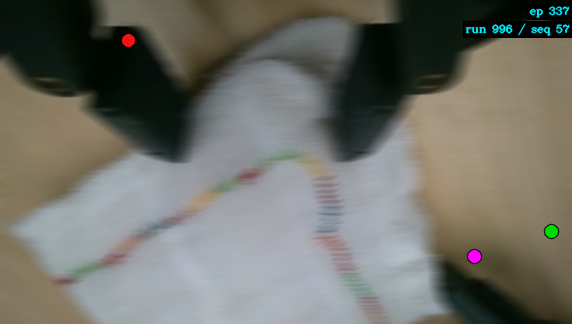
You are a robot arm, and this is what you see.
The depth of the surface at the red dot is 7cm.
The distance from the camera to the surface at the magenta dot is 14cm.
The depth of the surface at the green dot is 13cm.
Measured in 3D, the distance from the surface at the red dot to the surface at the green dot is 18cm.
